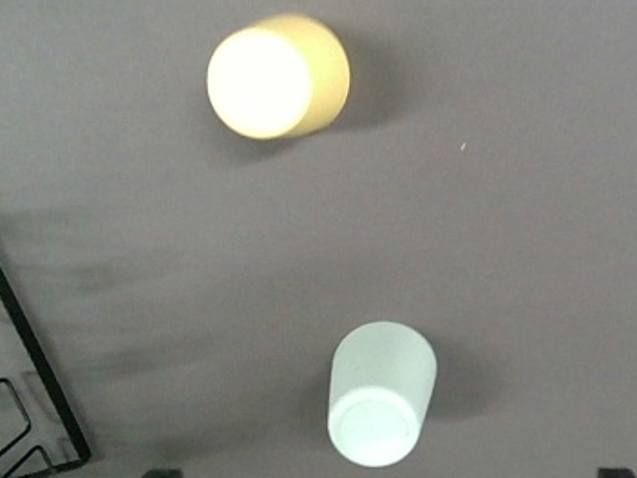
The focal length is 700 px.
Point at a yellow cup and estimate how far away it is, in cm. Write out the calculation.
Pixel: (279, 73)
Opposite edges: (262, 22), (294, 135)
Size in pixels = sqrt((294 - 262)^2 + (135 - 22)^2) = 117 px
True size ≈ 6.2 cm
Depth = focal length * true size / size in pixels = 700 * 6.2 / 117 = 37.1 cm
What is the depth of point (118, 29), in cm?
44.7
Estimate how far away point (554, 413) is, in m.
0.52
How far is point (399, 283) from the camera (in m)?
0.49
